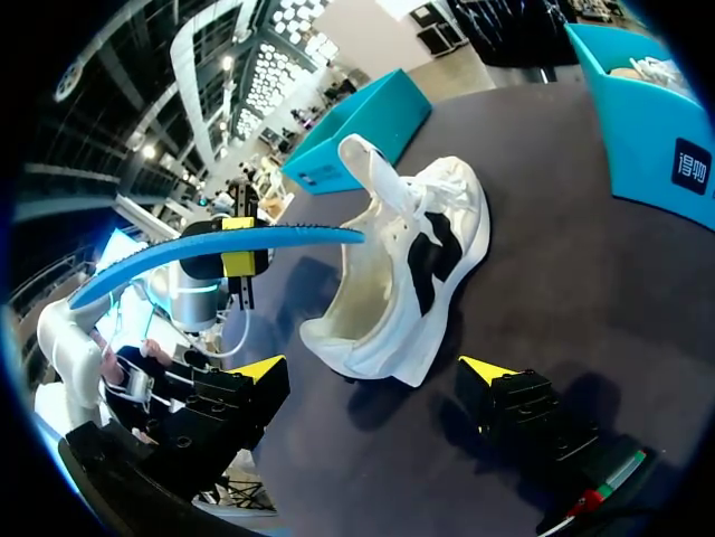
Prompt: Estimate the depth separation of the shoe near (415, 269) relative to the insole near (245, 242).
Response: Roughly 0.09 metres

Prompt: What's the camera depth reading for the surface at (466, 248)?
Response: Roughly 0.22 metres

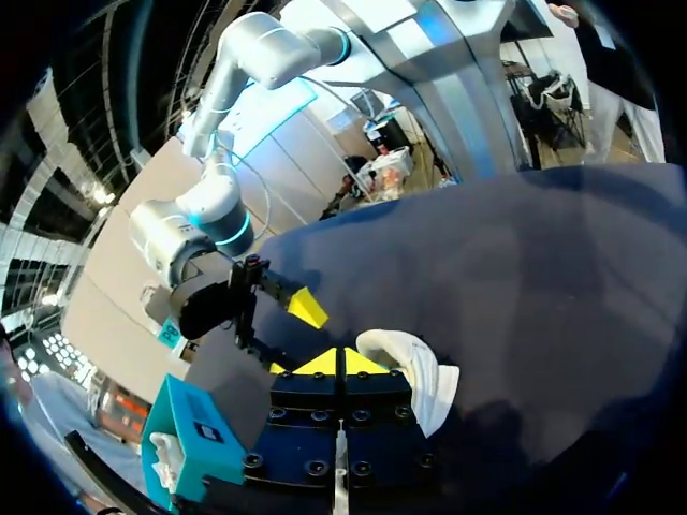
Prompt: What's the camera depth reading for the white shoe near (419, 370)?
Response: Roughly 0.17 metres

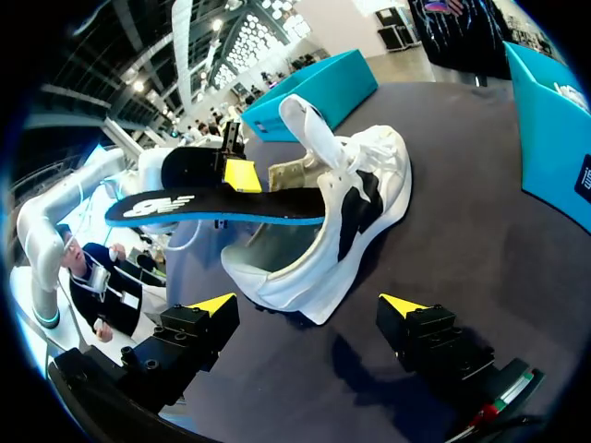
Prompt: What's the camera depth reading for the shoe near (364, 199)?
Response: Roughly 0.19 metres

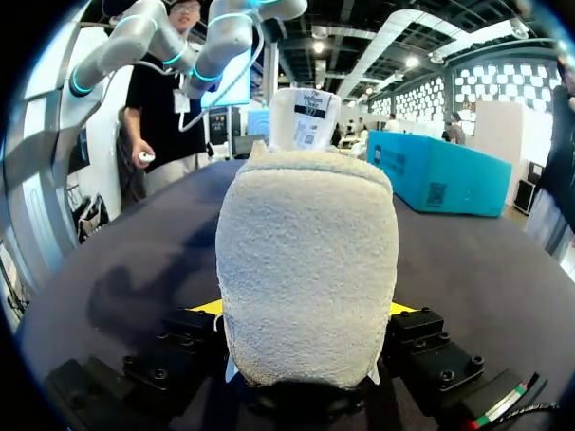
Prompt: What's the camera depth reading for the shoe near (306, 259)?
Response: Roughly 0.06 metres

